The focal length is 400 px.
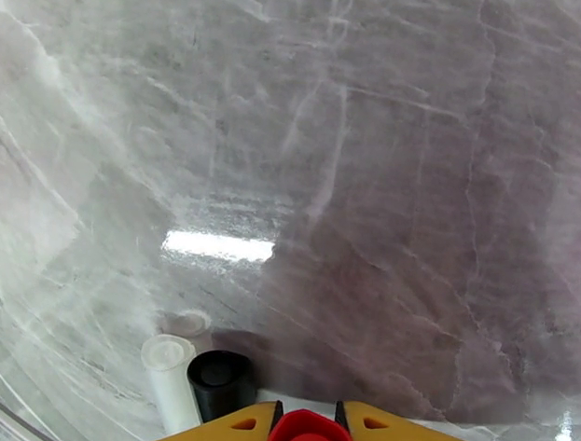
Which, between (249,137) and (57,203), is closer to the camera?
(249,137)

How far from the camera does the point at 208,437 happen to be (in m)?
0.069

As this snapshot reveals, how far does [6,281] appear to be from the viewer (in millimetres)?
126

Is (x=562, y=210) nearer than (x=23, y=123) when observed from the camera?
Yes

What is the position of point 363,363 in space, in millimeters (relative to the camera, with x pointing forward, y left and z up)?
(89, -17, -34)

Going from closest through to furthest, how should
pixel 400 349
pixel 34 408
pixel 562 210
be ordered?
pixel 562 210, pixel 400 349, pixel 34 408

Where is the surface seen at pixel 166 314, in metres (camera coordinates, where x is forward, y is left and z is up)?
(0.101, 0.034, -0.025)

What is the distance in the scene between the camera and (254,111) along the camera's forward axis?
0.241 ft

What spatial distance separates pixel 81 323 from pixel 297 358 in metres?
0.076

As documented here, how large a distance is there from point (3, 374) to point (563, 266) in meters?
0.268

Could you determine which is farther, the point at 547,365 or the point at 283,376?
the point at 283,376

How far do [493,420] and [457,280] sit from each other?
4.9 centimetres

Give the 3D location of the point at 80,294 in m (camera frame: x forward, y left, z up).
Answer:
(0.110, 0.067, -0.023)

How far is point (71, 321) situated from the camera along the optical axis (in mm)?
118

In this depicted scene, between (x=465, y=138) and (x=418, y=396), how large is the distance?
2.53 inches

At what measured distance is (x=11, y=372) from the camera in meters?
0.164

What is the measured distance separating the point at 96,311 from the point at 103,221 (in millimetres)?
35

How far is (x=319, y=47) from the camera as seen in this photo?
0.066m

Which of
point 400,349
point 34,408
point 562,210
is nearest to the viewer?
point 562,210

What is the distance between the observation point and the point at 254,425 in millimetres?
77

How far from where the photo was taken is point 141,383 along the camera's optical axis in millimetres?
119

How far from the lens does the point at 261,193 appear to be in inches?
3.13
